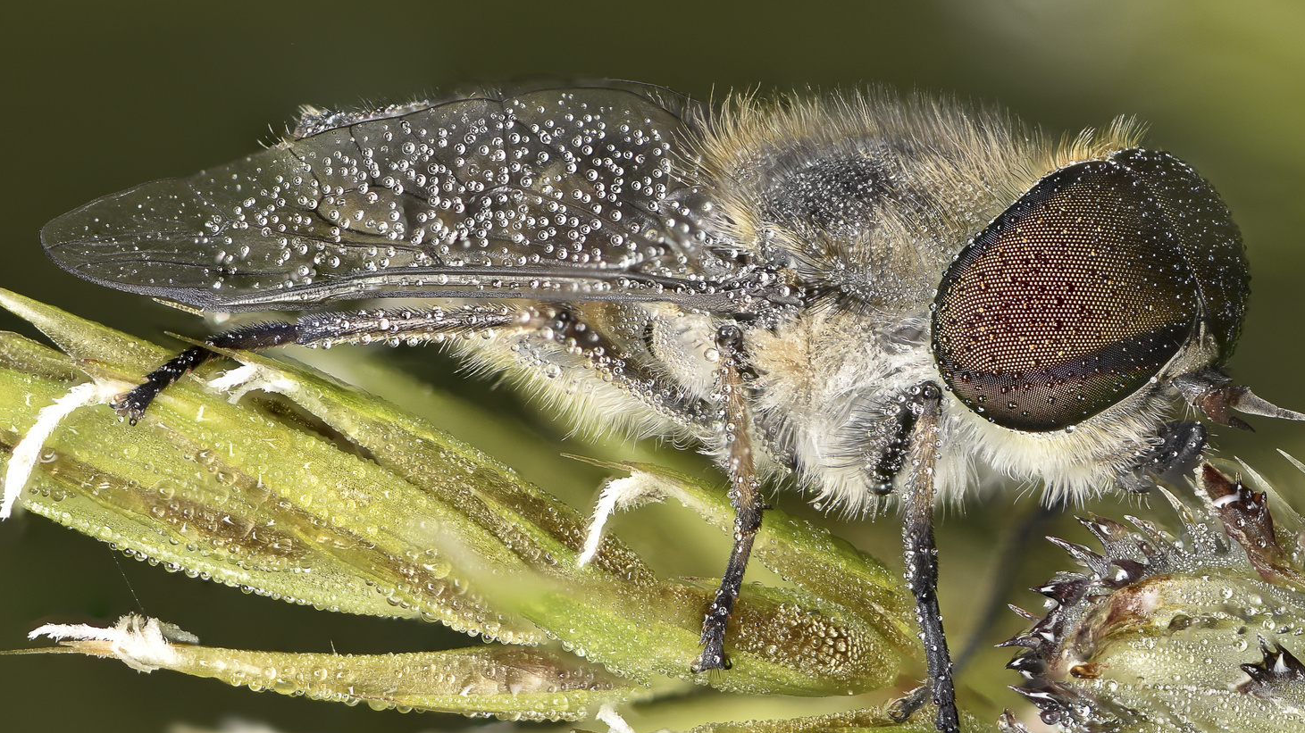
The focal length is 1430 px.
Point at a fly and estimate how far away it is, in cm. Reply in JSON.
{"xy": [742, 282], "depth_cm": 1.9}
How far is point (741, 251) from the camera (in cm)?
1.9
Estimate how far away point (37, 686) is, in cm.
1.8
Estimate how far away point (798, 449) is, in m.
0.020
